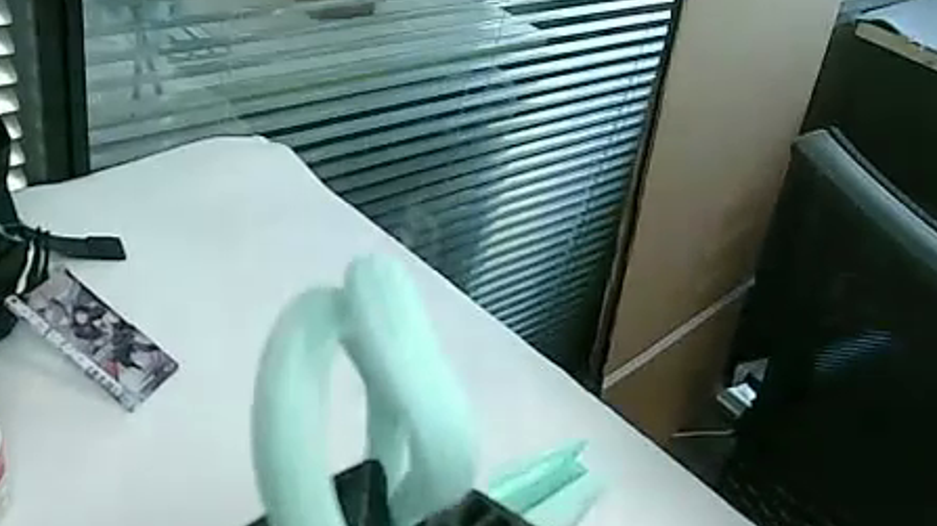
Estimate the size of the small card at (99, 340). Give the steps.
Real size ≈ 9.6 cm
Edges: (37, 287), (155, 388)
Size in pixels = √((155 - 37)² + (388 - 287)²) = 155 px
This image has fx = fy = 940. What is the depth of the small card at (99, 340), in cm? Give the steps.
Depth = focal length · real size / size in pixels = 940 · 9.6 / 155 = 58.2 cm
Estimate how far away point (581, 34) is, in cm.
112.7
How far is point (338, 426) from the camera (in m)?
0.58
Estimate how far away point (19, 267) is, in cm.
56.1
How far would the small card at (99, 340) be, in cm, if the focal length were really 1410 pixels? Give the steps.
Depth = focal length · real size / size in pixels = 1410 · 9.6 / 155 = 87.3 cm
